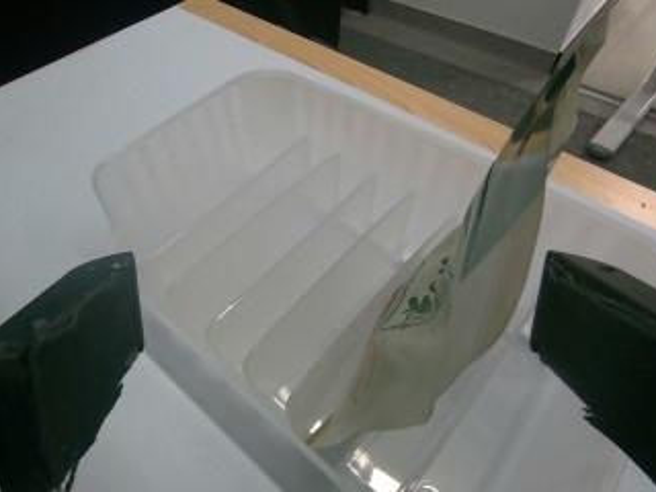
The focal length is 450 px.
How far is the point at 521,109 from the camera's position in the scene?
1.455 m

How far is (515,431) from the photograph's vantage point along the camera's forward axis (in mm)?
226

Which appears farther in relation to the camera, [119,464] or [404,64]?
[404,64]

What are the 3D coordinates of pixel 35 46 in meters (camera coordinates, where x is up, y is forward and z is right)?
(0.339, 0.718, -0.494)

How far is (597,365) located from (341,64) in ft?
1.448

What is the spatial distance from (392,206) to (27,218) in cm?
25.9

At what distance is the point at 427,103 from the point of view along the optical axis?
16.87 inches

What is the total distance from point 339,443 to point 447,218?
0.126 metres

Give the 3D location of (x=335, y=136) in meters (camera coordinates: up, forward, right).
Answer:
(0.064, 0.261, 0.004)

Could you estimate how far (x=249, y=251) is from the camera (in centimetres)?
23.4

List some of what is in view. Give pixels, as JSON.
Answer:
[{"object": "small pouch", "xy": [439, 308]}]

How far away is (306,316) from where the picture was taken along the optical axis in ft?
0.674

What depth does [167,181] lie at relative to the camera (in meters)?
0.246

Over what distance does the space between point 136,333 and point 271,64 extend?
403 millimetres

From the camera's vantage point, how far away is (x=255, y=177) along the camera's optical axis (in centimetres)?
24.6

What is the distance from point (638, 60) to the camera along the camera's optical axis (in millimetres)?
1583

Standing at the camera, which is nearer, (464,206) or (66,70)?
(464,206)
